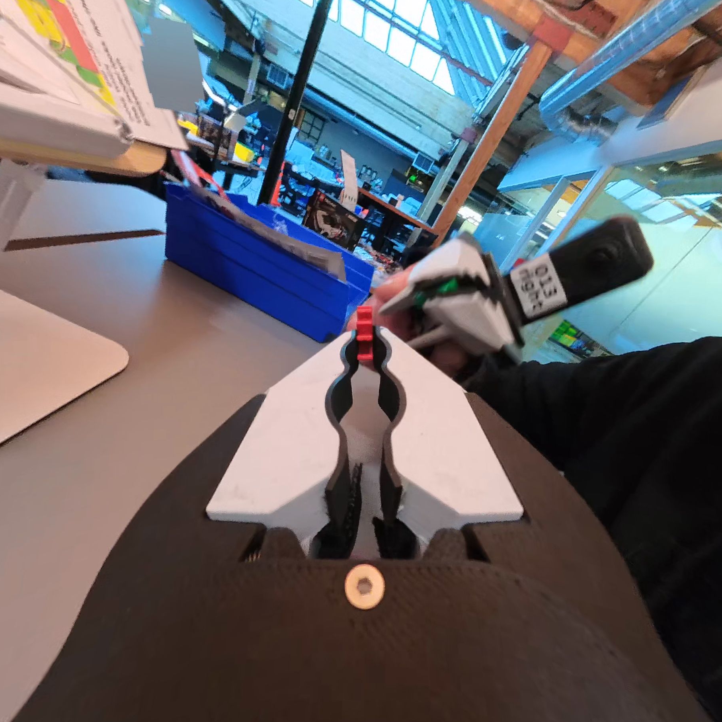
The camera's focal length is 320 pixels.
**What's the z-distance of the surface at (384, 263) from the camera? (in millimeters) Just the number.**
2300

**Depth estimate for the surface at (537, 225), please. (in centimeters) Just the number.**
452.1

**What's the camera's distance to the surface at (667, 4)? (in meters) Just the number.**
1.871

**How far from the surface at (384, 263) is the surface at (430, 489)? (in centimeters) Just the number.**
235.4

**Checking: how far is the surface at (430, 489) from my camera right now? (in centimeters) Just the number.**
6.7

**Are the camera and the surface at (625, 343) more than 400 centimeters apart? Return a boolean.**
False

